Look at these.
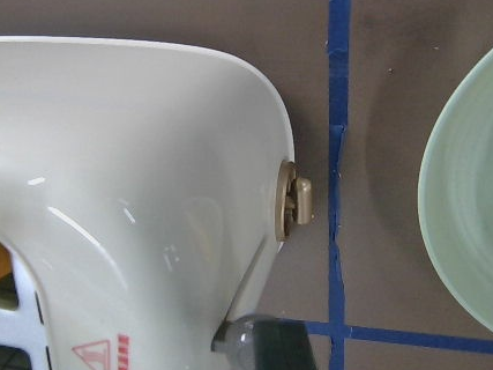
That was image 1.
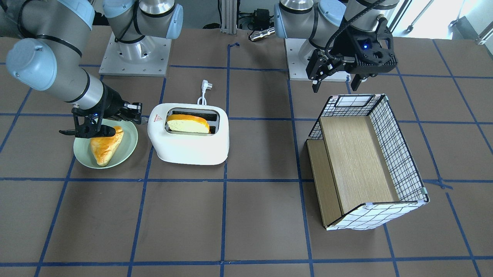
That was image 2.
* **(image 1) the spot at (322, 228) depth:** 31.2 cm.
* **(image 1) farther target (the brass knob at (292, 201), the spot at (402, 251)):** The spot at (402, 251).
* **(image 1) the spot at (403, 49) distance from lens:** 25.8 cm.
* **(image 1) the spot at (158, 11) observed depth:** 27.9 cm.
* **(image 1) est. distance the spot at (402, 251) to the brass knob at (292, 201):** 8.8 cm.
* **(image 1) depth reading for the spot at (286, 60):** 27.4 cm.
